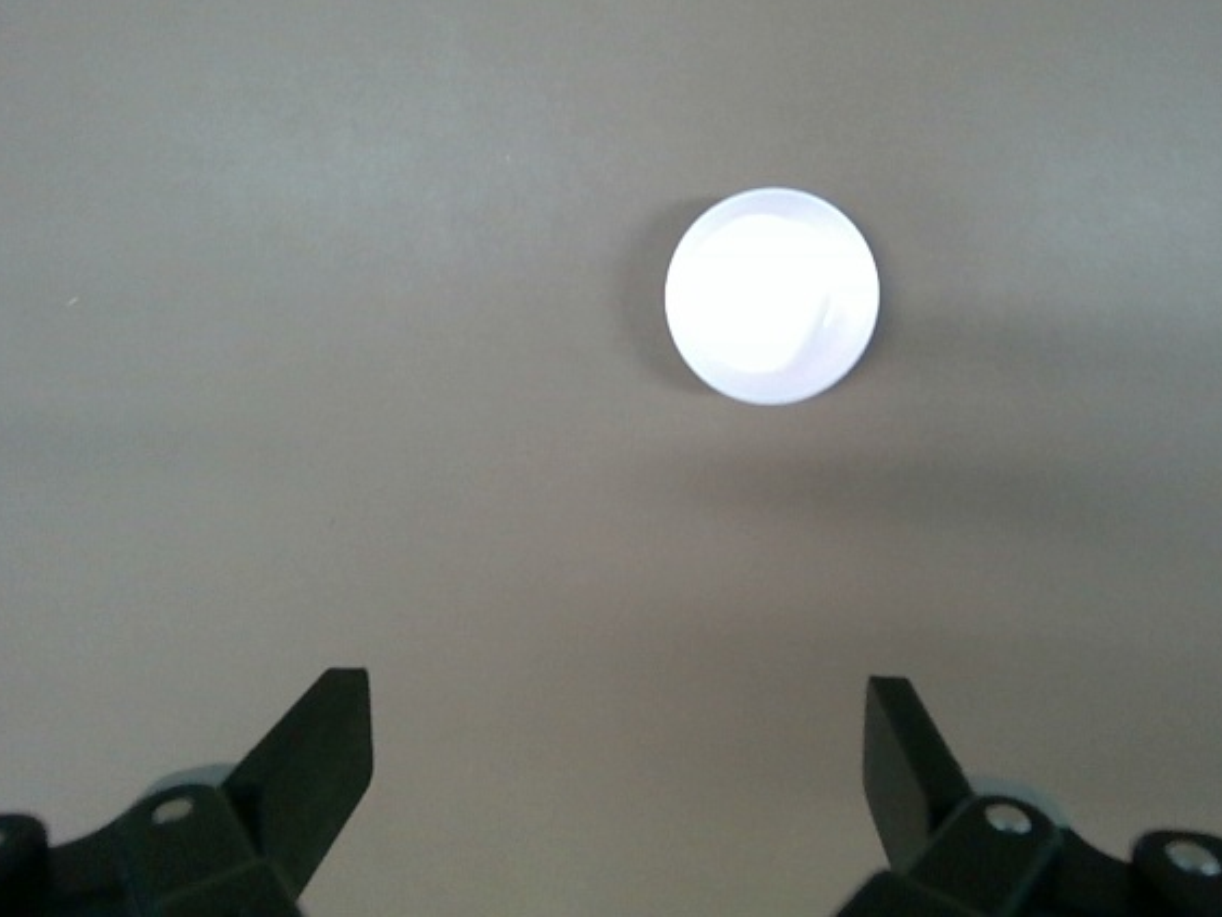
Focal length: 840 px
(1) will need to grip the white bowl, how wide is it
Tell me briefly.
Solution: roughly 12.6 cm
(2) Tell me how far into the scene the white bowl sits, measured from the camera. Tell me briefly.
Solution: Roughly 50.8 cm.
